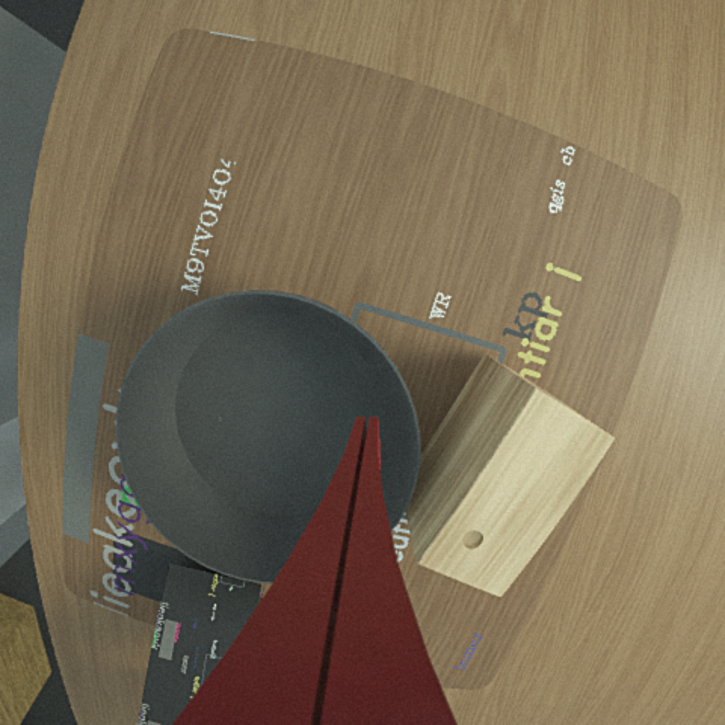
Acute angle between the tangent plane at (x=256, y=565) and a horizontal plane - 86°
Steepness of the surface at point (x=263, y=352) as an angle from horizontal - 0°
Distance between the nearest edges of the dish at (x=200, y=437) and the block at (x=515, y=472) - 0.7 cm
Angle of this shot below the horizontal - 79°
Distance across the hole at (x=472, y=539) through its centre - 0.8 cm
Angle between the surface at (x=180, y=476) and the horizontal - 64°
